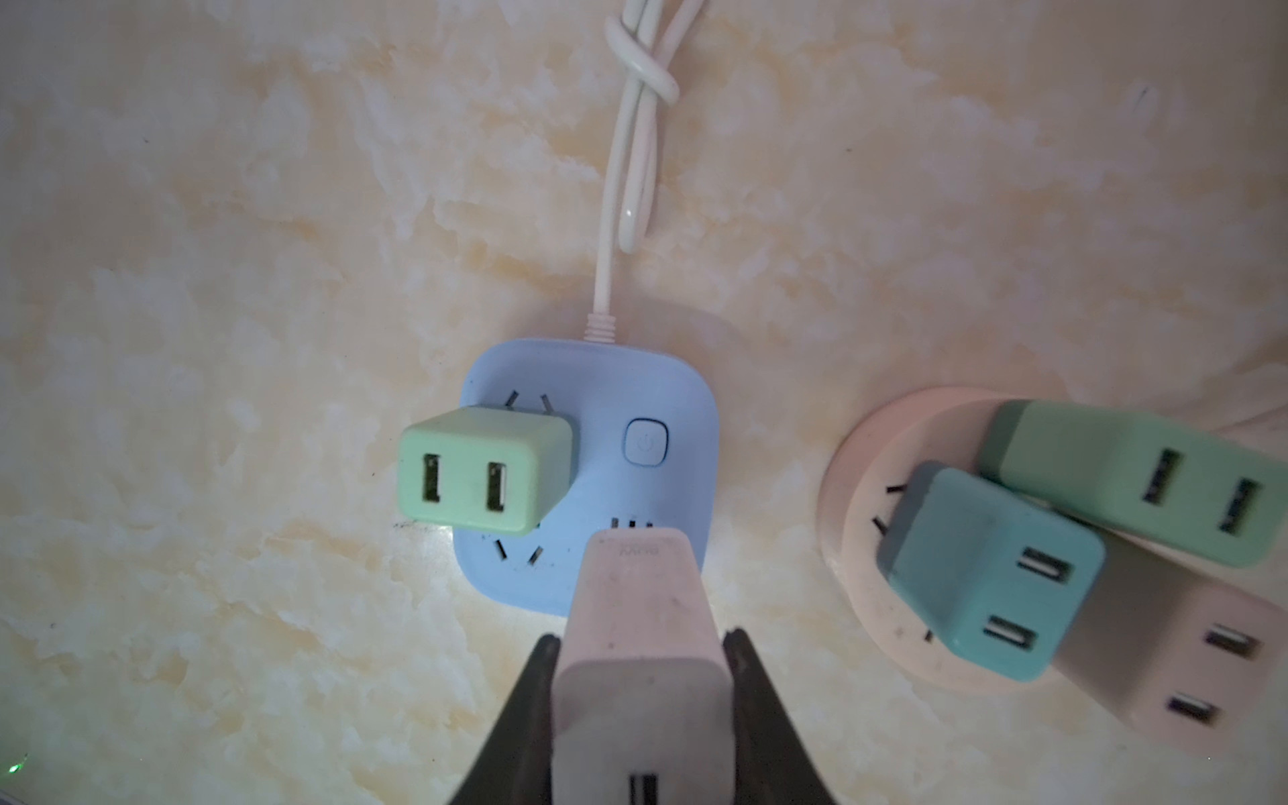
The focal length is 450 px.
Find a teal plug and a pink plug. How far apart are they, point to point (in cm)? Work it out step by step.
Teal plug: at (977, 571), depth: about 11.4 cm
Pink plug: at (1171, 663), depth: about 10.9 cm
Gap across the image: about 4.8 cm
Depth gap = 11.4 - 10.9 = 0.5 cm
Total distance = sqrt(gap across the image^2 + depth gap^2) = sqrt(4.8^2 + 0.5^2) = 4.8 cm
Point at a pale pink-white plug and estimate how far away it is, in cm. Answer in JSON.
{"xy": [638, 612], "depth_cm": 8.8}
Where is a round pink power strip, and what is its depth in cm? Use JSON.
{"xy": [857, 530], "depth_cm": 15.9}
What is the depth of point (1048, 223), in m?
0.168
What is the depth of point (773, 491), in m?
0.189
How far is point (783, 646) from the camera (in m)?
0.196
